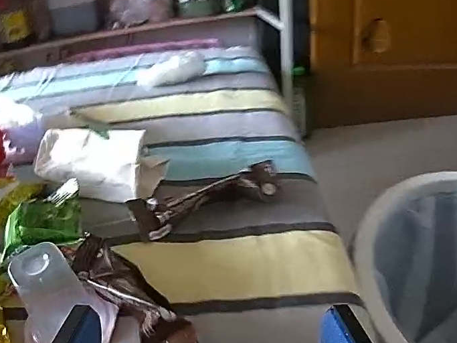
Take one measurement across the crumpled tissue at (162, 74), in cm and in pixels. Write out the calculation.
Actual size: about 7.4 cm
Edge pixels: (136, 83), (204, 60)
Size in the image = sqrt((204 - 136)^2 + (83 - 60)^2) = 72 px
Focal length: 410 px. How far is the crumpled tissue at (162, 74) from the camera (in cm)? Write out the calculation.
Distance = focal length * actual size / size in the image = 410 * 7.4 / 72 = 42.1 cm
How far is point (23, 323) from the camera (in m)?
0.185
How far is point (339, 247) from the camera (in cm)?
21.5
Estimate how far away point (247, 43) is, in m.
1.412
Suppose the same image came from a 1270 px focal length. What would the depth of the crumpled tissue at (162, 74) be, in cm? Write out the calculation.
Distance = focal length * actual size / size in the image = 1270 * 7.4 / 72 = 130.5 cm
